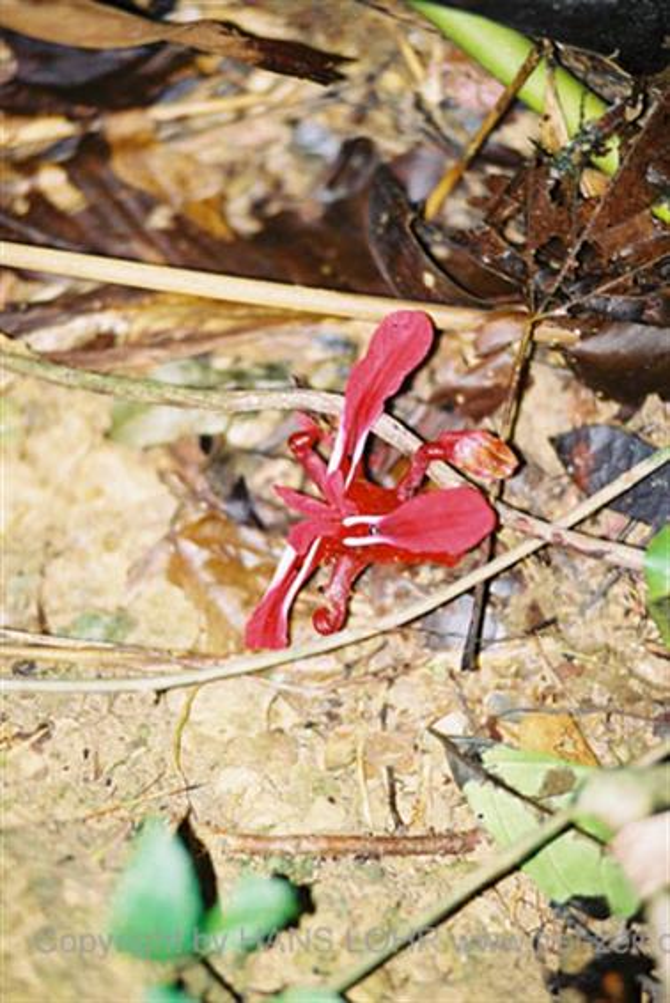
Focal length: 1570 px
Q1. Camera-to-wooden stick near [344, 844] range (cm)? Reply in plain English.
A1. The depth is 37.7 centimeters.

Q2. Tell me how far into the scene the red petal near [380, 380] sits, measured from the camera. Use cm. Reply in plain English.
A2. 41.4 centimeters or so.

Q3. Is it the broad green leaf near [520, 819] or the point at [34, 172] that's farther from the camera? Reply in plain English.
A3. The point at [34, 172] is further.

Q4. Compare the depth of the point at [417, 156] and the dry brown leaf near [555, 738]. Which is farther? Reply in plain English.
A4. The more distant is the point at [417, 156].

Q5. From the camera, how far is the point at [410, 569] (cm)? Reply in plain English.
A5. Close to 42.1 centimeters.

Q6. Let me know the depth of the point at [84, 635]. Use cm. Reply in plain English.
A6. Maybe 42.0 centimeters.

